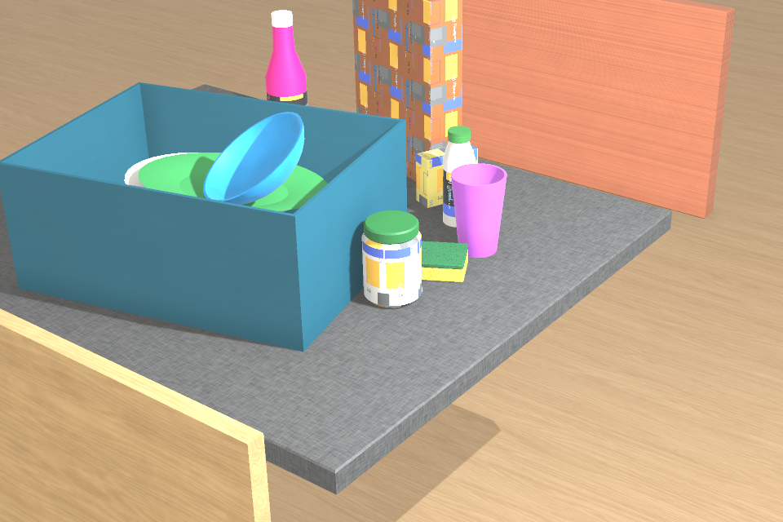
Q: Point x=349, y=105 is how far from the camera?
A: About 414 cm.
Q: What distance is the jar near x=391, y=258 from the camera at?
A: About 145 cm.
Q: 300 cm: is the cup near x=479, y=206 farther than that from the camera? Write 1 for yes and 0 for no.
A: 0
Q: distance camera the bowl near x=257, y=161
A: About 153 cm.
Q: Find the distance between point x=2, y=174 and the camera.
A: About 147 cm.
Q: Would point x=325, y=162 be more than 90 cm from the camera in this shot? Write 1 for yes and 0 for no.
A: 1
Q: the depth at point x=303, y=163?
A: About 165 cm.
